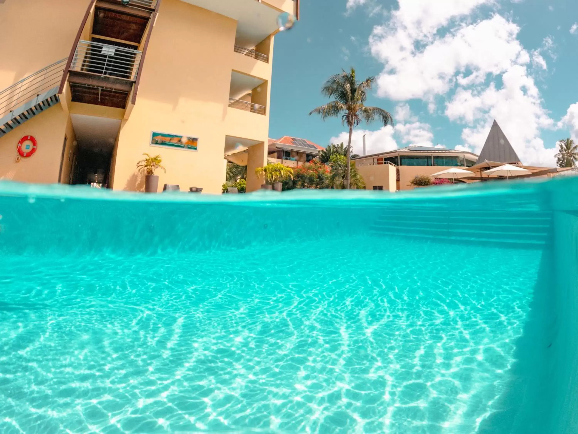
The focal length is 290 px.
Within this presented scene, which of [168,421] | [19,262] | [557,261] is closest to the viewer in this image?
[168,421]

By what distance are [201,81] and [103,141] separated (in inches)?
266

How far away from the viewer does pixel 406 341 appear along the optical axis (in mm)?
4242

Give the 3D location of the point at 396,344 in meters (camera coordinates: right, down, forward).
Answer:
(1.54, 1.83, 4.14)

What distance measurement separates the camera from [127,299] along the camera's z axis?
6168 millimetres

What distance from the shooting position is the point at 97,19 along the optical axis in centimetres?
1190

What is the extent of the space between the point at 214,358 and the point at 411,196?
42.8ft

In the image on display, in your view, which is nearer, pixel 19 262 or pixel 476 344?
pixel 476 344

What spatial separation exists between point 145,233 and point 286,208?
9.15m

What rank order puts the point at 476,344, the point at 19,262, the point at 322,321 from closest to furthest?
the point at 476,344
the point at 322,321
the point at 19,262

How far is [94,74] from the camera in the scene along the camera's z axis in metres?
10.4

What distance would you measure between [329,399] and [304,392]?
0.92ft

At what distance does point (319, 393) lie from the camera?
10.1 ft

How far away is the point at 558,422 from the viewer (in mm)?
2123

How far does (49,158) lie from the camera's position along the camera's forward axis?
36.5 ft

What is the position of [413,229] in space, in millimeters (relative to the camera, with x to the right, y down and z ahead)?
(7466, 721, 17344)

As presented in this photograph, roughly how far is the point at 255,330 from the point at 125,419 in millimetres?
2190

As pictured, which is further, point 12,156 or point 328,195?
point 328,195

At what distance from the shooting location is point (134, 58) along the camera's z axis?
1166cm

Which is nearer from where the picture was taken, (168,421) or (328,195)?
(168,421)

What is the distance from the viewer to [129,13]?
1151 centimetres

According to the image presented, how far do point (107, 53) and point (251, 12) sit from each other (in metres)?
7.18

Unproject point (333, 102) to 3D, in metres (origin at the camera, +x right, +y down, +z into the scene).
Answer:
(3.46, -8.84, 22.41)
